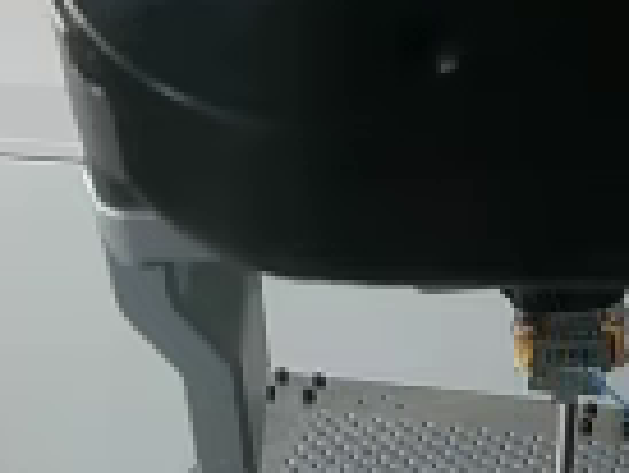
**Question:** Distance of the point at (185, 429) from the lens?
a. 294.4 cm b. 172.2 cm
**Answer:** b.

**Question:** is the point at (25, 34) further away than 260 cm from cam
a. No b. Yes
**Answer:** a.

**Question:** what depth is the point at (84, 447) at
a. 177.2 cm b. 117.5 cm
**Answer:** a.

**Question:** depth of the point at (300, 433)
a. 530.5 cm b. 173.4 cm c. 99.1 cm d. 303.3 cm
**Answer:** c.

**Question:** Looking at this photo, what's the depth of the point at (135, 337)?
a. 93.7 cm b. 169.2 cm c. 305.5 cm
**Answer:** b.

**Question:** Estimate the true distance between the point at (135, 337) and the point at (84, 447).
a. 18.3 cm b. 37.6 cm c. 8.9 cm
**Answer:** a.

